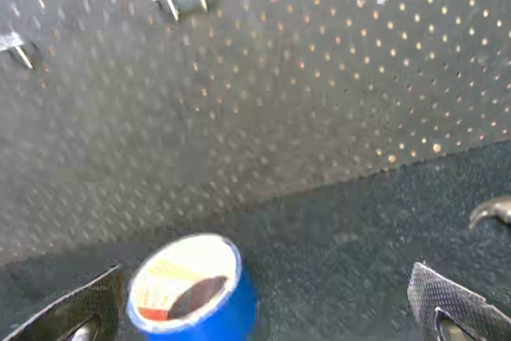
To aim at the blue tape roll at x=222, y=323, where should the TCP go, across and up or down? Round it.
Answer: 3 cm left and 12 cm down should do it.
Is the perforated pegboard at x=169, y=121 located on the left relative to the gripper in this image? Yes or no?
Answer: Yes.
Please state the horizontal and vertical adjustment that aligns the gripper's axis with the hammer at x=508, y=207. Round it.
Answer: In the tool frame, pointing the fingers straight at the hammer at x=508, y=207 calls for a shift of 19 cm right and 7 cm down.
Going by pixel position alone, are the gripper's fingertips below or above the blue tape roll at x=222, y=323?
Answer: In the 2D image, the gripper's fingertips are above the blue tape roll at x=222, y=323.
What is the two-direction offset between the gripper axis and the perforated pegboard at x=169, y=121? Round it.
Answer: To line the gripper up with the perforated pegboard at x=169, y=121 in its own frame, it should move 11 cm left and 4 cm down.
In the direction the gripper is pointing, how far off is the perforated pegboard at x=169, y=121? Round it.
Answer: The perforated pegboard at x=169, y=121: 24 cm.
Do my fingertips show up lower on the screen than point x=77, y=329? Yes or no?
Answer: No.
